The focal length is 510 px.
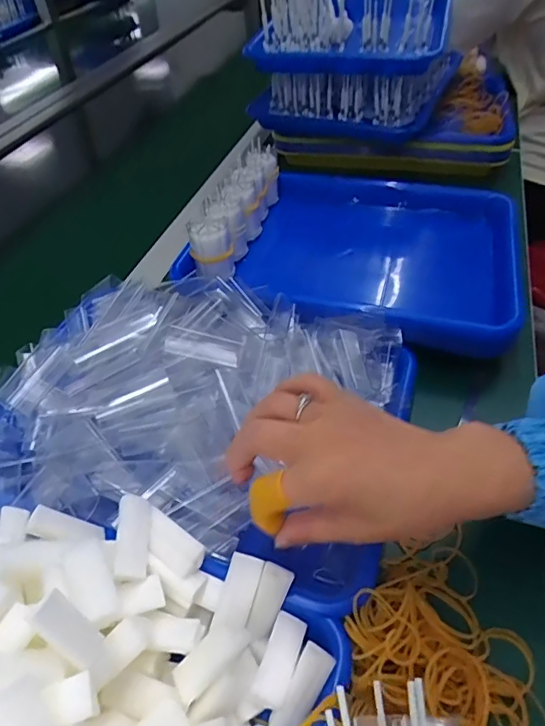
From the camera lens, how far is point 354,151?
734 millimetres

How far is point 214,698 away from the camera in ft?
0.847

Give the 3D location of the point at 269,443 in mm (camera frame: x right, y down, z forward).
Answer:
(-2, 46, 286)

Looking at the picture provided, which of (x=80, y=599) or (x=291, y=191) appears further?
(x=291, y=191)

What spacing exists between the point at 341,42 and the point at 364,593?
66.1 centimetres

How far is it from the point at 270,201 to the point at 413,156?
0.242 meters

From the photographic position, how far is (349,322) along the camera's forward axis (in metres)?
0.449

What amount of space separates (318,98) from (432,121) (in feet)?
0.650

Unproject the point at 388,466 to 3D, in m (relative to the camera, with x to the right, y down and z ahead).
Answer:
(0.061, 0.055, 0.269)

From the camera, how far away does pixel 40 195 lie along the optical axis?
1.807m

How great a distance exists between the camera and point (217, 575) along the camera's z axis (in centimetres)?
31.2

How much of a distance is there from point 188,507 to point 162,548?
0.046 metres

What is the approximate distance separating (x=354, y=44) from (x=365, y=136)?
0.111 m

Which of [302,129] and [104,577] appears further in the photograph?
[302,129]

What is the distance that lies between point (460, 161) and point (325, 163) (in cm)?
19.7

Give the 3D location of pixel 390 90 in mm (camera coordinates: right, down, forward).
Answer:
(158, -366, 684)

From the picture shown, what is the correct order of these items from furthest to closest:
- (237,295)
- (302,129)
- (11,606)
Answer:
1. (302,129)
2. (237,295)
3. (11,606)

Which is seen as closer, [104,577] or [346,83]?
[104,577]

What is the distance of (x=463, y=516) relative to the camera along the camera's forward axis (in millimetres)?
279

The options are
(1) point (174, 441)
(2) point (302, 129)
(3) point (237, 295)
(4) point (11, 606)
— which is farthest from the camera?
(2) point (302, 129)

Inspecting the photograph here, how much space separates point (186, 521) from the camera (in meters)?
0.339

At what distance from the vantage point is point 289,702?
0.860ft

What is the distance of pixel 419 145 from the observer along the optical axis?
71.8cm
